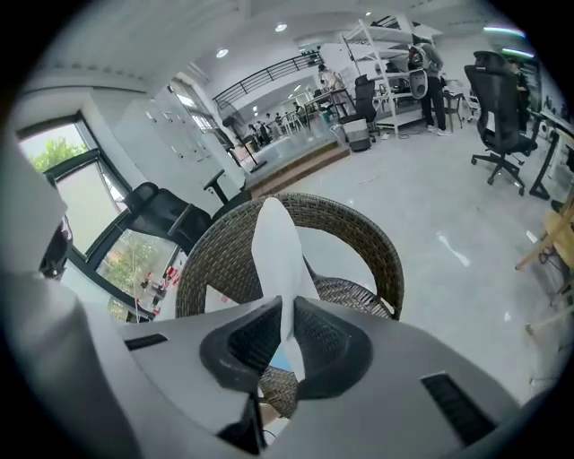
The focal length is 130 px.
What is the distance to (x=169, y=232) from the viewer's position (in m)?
0.58

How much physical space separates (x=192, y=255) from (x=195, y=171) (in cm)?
127.4

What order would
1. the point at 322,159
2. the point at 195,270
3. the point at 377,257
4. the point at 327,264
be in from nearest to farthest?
the point at 377,257
the point at 195,270
the point at 327,264
the point at 322,159

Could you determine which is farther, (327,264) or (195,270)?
(327,264)

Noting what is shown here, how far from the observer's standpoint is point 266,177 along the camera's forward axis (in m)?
2.15

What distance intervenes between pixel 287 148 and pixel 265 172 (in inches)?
45.03

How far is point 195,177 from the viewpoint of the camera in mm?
1109

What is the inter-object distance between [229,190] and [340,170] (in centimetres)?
150.2

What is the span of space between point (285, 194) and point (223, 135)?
13.648ft

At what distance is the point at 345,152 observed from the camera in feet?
5.83

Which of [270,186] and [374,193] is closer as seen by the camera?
[374,193]

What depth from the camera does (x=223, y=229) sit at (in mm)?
340

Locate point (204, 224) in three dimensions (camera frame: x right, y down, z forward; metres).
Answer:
(-0.723, -0.055, 1.033)

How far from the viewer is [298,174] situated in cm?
189.1

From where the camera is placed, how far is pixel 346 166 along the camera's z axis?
159.3cm

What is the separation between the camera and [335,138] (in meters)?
2.00

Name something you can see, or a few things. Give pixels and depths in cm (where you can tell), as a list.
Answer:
- cushion (277,238)
- chair (358,236): 27.3 cm

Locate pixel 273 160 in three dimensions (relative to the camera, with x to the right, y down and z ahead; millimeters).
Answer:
(-330, -1495, 2644)
